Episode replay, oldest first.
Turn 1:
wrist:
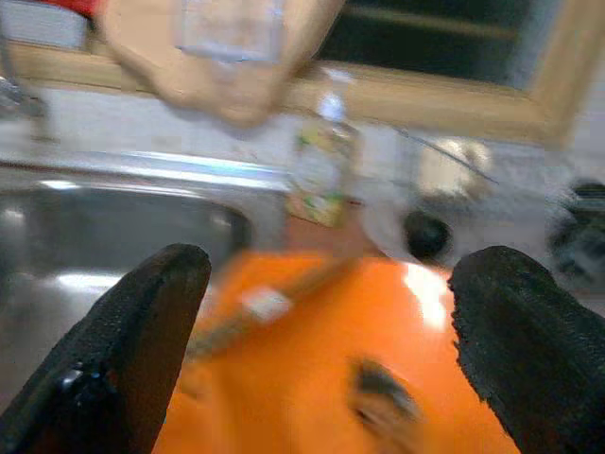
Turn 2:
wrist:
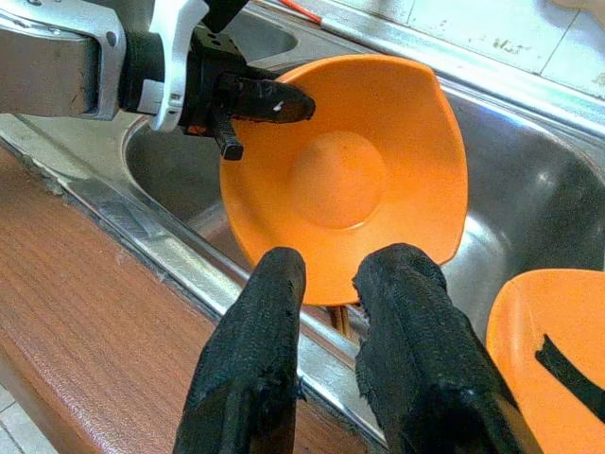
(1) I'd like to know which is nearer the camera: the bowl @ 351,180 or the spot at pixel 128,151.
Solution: spot at pixel 128,151
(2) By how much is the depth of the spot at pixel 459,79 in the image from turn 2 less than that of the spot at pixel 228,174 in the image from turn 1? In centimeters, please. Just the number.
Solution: 9.1
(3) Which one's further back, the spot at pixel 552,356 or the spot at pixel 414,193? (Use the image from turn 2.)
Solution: spot at pixel 414,193
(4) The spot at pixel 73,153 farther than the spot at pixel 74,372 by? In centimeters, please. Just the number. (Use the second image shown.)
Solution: 9.3
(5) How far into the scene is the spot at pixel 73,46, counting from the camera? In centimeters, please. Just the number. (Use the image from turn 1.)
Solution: 54.4
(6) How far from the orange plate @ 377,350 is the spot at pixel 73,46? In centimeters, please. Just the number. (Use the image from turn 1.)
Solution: 58.8
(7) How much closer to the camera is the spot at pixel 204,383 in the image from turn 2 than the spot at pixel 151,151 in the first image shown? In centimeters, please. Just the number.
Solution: 51.8
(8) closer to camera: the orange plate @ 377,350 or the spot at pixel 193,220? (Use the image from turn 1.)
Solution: orange plate @ 377,350
